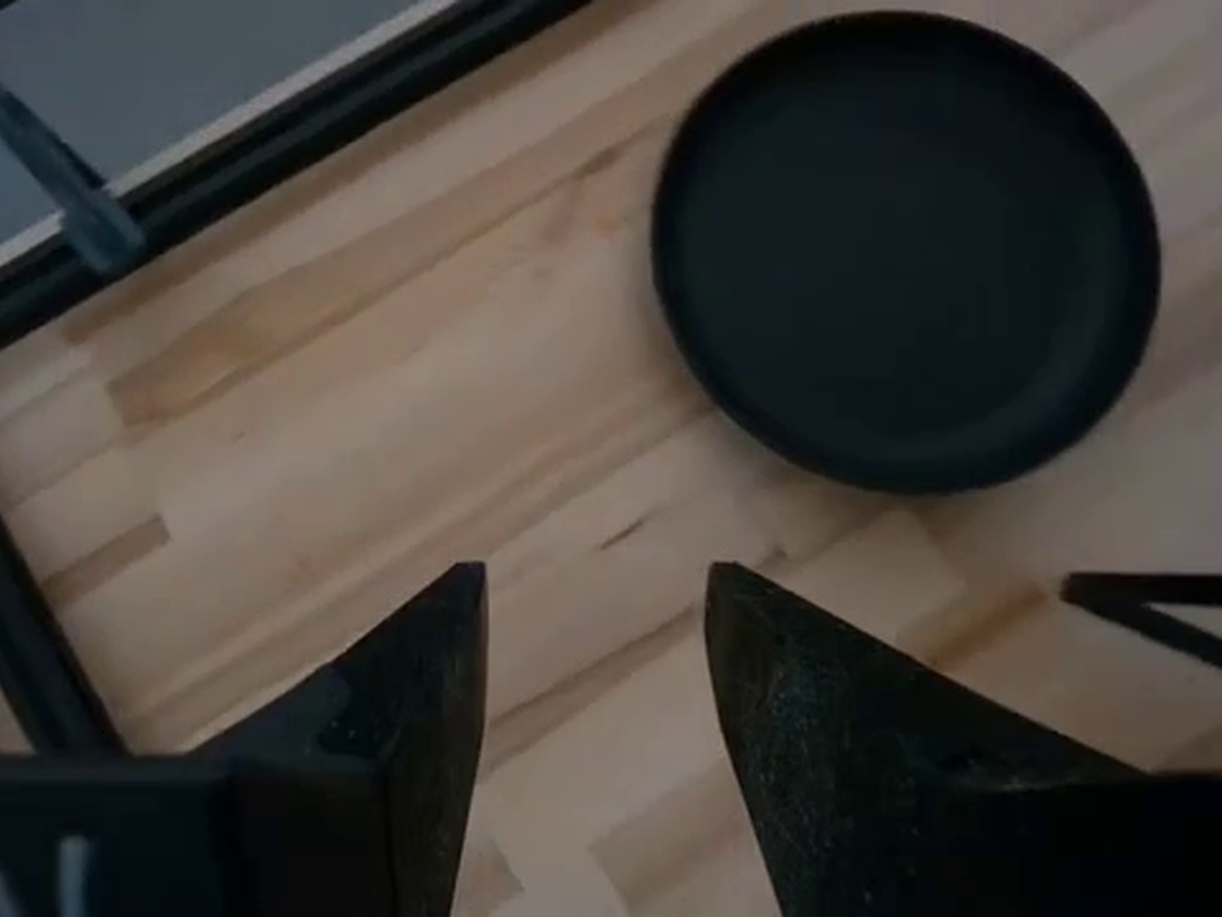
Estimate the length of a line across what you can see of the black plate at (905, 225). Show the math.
Real span ≈ 19.6 cm
Opposite edges: (655, 252), (1159, 252)
Span in the image = 1159 - 655 = 504 px
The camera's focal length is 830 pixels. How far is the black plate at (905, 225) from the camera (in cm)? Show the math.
Distance = focal length · real span / span in the image = 830 · 19.6 / 504 = 32.3 cm
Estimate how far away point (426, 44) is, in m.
0.345
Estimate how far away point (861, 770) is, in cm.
6.8
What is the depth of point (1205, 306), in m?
0.339
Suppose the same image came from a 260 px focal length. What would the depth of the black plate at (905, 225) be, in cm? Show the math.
Distance = focal length · real span / span in the image = 260 · 19.6 / 504 = 10.1 cm
